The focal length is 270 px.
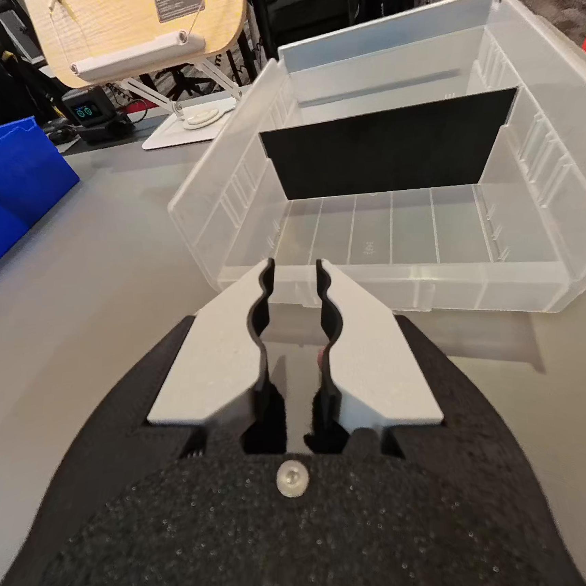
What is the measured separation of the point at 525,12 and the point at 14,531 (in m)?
0.487

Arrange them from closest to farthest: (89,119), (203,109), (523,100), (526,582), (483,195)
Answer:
(526,582), (523,100), (483,195), (203,109), (89,119)

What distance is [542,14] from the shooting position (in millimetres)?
1926

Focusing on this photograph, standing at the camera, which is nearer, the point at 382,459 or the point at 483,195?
the point at 382,459

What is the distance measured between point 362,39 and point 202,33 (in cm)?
20.4

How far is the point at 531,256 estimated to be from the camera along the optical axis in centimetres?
15.5

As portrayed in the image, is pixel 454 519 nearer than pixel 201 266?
Yes

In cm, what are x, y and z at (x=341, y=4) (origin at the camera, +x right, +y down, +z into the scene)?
(25.0, -144.1, 134.7)

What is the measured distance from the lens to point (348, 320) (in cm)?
9.2

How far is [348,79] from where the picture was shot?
1.023ft

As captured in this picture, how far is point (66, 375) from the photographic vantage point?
24.3cm

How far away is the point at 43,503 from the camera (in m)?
0.052

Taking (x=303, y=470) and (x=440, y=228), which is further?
(x=440, y=228)

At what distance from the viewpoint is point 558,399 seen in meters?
0.142

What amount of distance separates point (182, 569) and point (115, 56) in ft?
1.735

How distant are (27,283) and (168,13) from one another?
0.382 metres

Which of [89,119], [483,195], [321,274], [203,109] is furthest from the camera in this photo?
[89,119]

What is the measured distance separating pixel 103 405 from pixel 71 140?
0.890 metres

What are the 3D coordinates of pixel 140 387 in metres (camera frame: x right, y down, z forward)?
(-0.039, 0.024, 0.072)

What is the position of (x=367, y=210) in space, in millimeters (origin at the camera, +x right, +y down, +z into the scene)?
(72, -78, 260)

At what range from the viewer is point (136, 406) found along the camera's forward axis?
6.7 centimetres

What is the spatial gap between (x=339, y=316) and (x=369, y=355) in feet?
0.063

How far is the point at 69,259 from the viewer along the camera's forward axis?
1.166 feet
